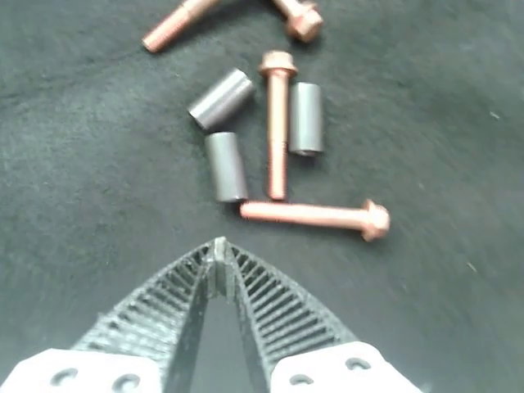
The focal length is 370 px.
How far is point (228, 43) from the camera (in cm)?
20.0
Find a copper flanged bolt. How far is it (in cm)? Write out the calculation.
Location: (316, 214)
Edge pixels: (265, 220), (390, 220)
Size in pixels = 390 - 265 = 125 px
Physical size ≈ 6.3 cm
Distance = focal length × physical size / size in pixels = 370 × 6.3 / 125 = 18.6 cm
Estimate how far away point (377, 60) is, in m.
0.202
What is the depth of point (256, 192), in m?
0.199
